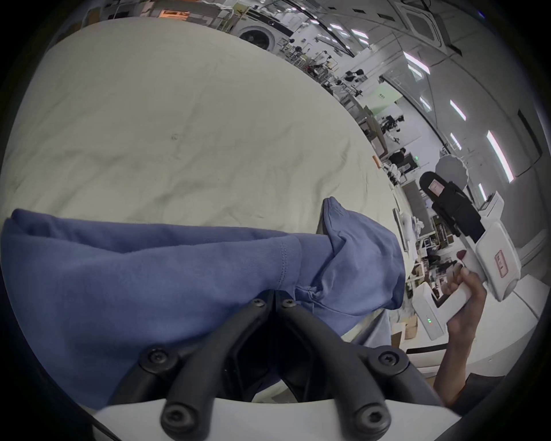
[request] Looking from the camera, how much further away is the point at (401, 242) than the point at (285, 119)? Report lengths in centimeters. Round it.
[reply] 23
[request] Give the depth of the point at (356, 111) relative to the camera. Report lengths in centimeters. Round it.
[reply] 450
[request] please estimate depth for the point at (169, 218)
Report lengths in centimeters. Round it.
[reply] 9
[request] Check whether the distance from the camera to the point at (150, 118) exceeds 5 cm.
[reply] Yes.
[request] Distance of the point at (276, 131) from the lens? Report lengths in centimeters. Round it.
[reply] 20
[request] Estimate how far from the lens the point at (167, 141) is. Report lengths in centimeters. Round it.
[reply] 10
